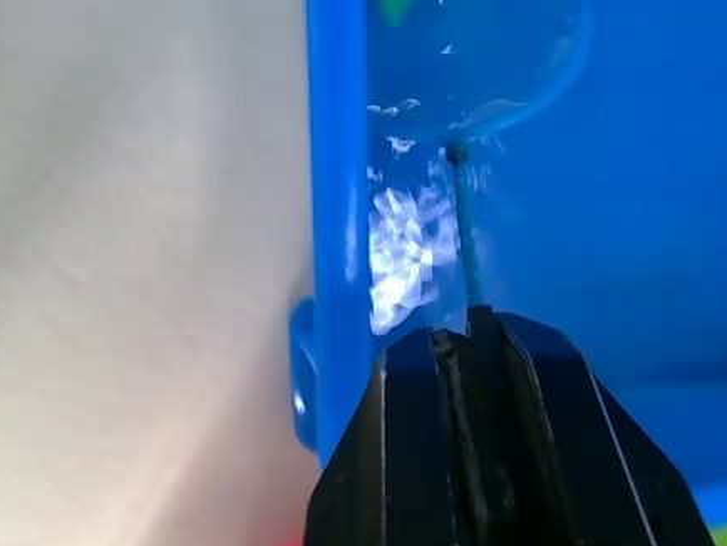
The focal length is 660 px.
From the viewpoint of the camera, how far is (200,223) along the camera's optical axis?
0.603 ft

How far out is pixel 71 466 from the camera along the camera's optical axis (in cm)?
18.1

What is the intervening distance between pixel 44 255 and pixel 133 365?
3.7cm

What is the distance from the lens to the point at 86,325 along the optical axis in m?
0.180

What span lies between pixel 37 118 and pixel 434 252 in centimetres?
11.0

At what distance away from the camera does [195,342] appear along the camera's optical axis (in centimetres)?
18.5

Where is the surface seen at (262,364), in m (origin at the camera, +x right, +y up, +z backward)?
(-0.029, -0.026, -0.188)

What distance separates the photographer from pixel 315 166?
10.9 centimetres

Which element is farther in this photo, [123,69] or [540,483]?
[123,69]

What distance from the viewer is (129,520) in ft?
0.603

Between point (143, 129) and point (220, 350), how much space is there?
0.063m

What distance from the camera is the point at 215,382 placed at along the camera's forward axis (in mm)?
187

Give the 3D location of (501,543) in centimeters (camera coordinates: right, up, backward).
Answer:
(1.3, -2.5, -5.8)

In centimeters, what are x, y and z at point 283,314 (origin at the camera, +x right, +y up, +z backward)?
(-2.2, -1.2, -18.8)

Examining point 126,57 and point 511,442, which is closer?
point 511,442

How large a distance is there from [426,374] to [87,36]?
14.8 centimetres

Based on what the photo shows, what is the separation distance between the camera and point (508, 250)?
0.629 ft

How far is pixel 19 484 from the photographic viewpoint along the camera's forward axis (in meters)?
0.179

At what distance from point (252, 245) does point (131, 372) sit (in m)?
0.048

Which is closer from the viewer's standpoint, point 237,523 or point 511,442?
point 511,442

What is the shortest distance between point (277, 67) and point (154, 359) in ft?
0.284
